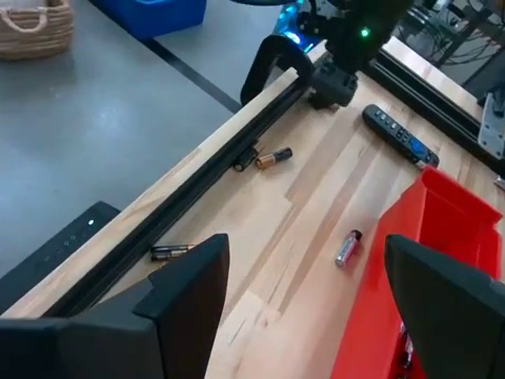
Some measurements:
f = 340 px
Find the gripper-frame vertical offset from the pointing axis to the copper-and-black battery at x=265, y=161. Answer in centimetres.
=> down by 5.0 cm
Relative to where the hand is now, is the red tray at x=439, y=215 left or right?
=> right
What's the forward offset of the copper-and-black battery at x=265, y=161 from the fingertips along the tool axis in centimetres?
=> 30.0 cm
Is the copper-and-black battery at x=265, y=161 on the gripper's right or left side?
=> left
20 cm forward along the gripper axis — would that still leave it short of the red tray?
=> yes
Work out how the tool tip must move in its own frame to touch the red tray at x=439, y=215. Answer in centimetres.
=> right by 17.5 cm, down by 10.6 cm and forward by 27.1 cm
